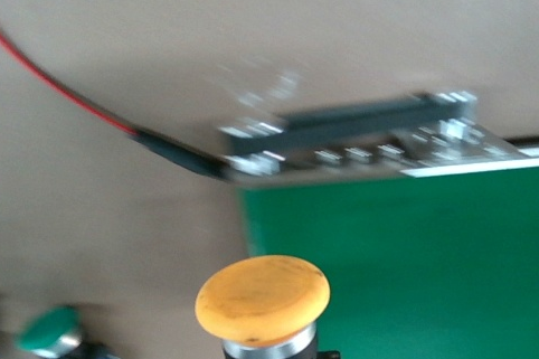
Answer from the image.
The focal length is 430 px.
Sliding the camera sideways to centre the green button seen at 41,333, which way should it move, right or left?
left
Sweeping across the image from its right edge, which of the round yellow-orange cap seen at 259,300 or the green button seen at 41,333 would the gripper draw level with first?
the round yellow-orange cap
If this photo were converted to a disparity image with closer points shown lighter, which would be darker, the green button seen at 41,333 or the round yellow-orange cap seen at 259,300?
the green button
